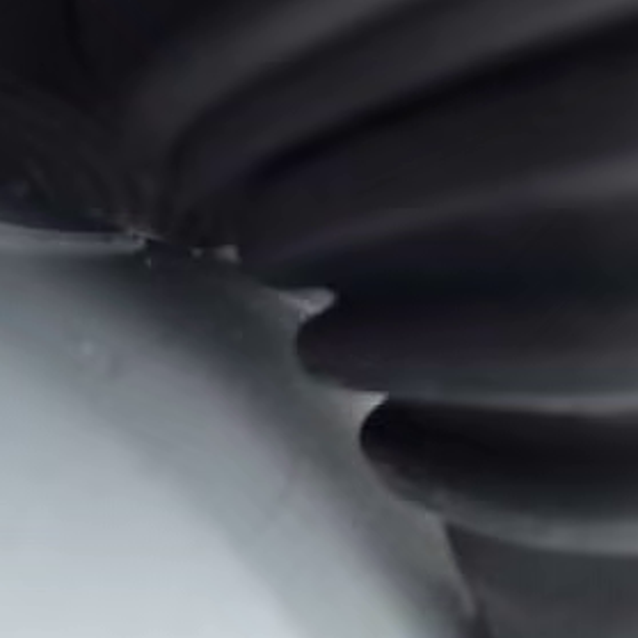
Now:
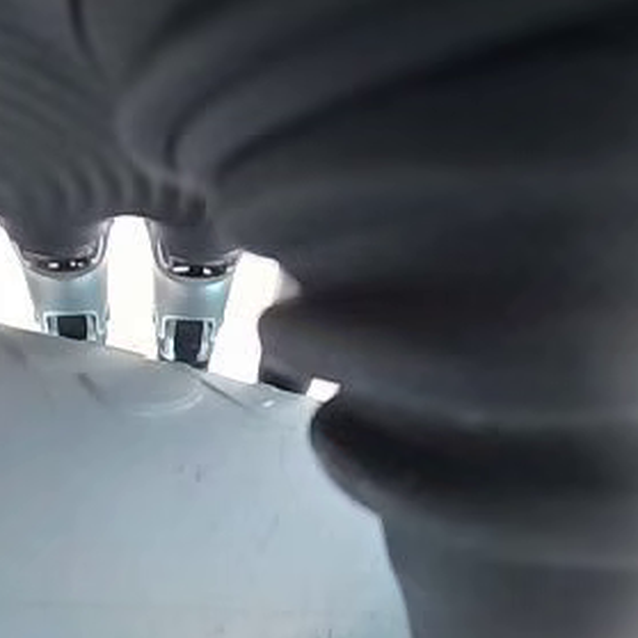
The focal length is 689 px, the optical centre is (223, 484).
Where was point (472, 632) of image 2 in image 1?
on the gripper
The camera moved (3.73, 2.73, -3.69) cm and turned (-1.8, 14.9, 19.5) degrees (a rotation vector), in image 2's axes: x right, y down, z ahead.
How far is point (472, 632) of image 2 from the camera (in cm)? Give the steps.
In image 1: it moves with the camera, so can't triangulate
Estimated depth ≈ 6.4 cm
